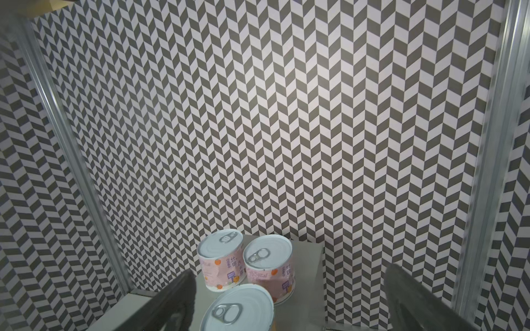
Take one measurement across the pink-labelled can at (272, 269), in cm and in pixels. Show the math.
Actual span ≈ 6.6 cm
Edges: (247, 272), (293, 267)
Apparent span = √((293 − 247)² + (272 − 267)²) = 46 px
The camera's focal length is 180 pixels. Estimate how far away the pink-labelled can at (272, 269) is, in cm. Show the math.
Distance = focal length × actual span / apparent span = 180 × 6.6 / 46 = 25.8 cm
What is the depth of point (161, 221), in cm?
67.2
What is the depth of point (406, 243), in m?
0.46
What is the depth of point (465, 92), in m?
0.35
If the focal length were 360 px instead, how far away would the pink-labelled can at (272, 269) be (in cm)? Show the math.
Distance = focal length × actual span / apparent span = 360 × 6.6 / 46 = 51.7 cm
